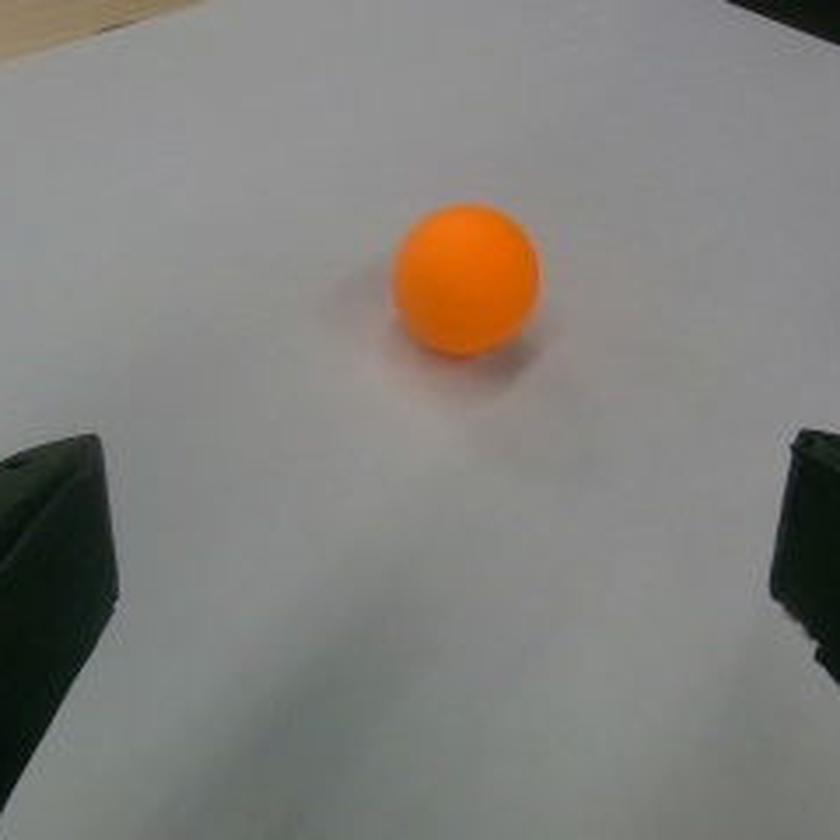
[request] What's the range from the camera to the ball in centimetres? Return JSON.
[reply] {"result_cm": 19.2}
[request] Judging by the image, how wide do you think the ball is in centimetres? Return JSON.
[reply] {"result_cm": 3.8}
